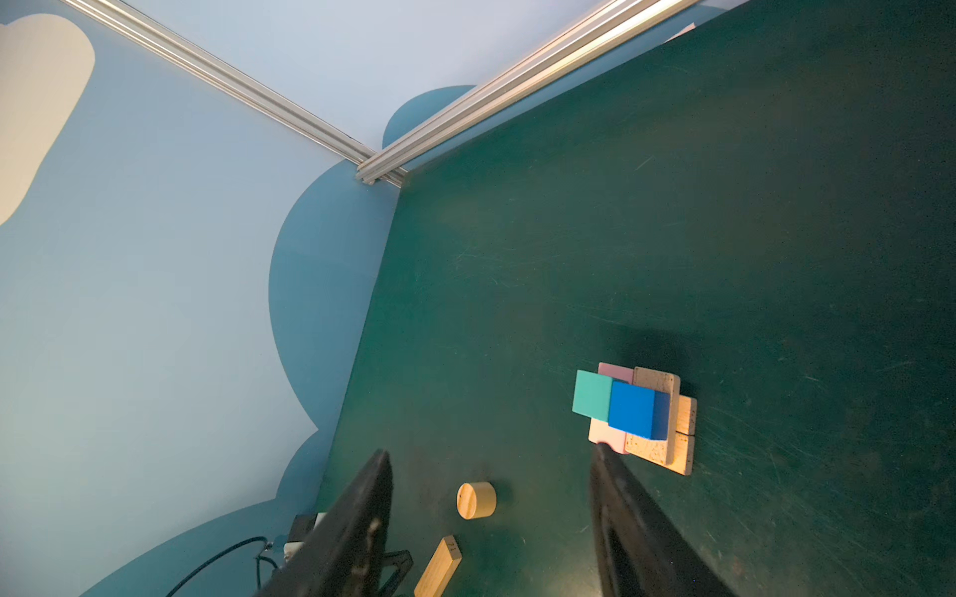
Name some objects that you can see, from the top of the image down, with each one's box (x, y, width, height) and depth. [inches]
- pink block: [598, 363, 36, 21], 10.6 in
- wooden block: [632, 367, 48, 99], 9.7 in
- green block: [572, 370, 41, 52], 10.0 in
- blue block: [608, 382, 61, 58], 8.8 in
- wooden block: [676, 396, 21, 40], 9.6 in
- pink block: [589, 418, 37, 36], 10.6 in
- wooden block: [625, 433, 70, 43], 9.4 in
- wooden cylinder: [457, 482, 39, 37], 13.4 in

